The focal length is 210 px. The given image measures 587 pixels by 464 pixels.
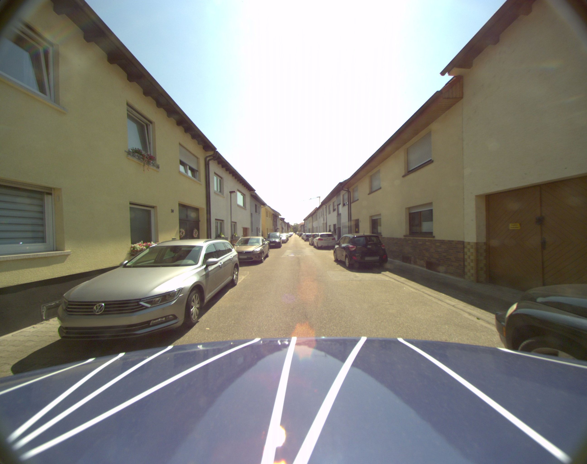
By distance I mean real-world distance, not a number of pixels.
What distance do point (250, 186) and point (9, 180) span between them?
52.6ft

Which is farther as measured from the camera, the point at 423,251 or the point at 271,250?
the point at 271,250

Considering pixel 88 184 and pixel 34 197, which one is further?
pixel 88 184

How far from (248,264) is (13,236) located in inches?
339

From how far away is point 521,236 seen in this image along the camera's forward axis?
486cm

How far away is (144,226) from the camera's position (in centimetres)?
688

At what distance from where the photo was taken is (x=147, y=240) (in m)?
6.83

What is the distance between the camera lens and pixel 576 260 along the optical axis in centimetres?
392

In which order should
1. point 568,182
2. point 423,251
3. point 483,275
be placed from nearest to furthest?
point 568,182, point 483,275, point 423,251

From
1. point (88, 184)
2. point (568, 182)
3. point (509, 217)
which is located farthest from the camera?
point (509, 217)

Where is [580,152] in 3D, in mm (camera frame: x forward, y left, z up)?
(3628, -5024, 1431)

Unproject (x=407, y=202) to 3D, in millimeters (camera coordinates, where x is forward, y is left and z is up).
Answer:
(9220, -5047, 1432)

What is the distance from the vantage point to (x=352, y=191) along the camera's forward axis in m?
18.2

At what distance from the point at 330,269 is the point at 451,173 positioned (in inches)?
222

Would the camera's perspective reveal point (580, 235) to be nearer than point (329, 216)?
Yes

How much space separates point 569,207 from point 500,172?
1.47 metres

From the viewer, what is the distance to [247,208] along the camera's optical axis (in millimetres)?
20133

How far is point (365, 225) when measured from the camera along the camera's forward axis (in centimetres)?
1478

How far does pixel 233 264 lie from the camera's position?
6.32 metres

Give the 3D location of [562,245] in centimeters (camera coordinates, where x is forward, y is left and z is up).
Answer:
(412, -535, -22)

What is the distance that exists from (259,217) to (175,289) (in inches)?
941

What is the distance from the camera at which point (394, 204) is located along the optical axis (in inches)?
410

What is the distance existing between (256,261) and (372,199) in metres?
8.35
